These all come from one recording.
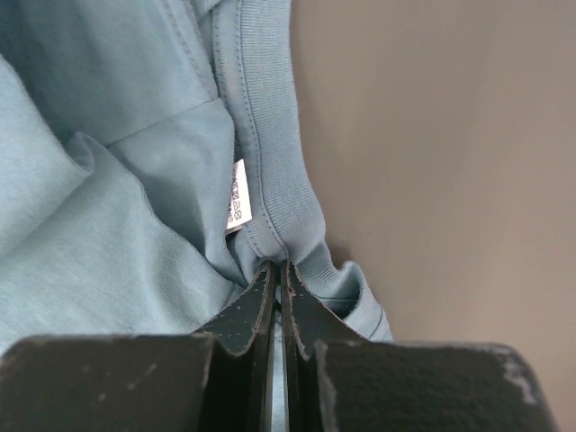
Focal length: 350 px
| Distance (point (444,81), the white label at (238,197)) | 99 mm. |
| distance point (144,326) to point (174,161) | 69 mm. |
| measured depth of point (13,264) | 131 mm. |
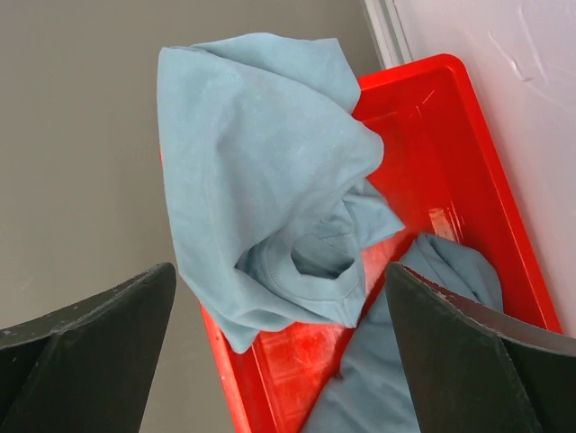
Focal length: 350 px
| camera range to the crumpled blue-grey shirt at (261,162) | 280 mm. |
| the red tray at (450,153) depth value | 361 mm. |
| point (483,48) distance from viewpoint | 321 mm. |
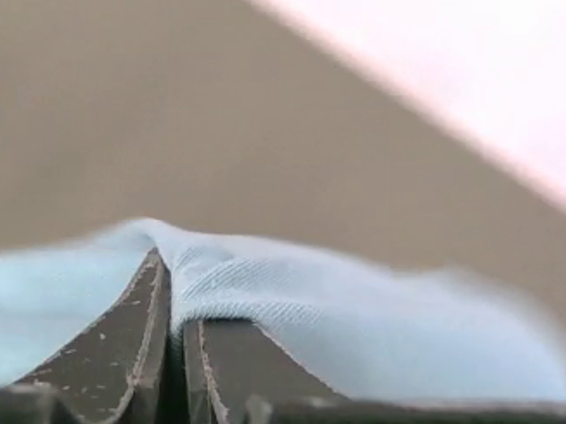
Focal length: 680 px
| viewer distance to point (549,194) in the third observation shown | 693 mm. |
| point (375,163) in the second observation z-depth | 328 mm. |
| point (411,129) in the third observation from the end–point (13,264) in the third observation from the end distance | 166 mm. |
